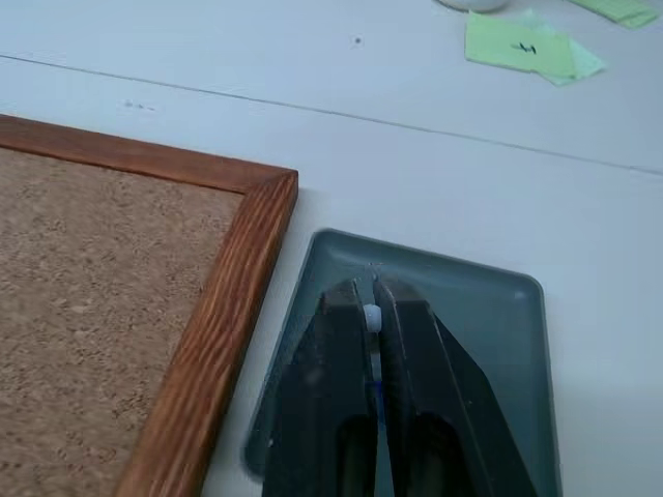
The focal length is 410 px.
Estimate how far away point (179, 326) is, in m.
0.135
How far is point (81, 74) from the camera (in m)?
0.226
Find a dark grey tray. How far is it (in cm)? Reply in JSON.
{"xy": [491, 308], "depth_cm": 15.3}
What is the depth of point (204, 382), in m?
0.122
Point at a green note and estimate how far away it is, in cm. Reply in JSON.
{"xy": [495, 41], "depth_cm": 29.9}
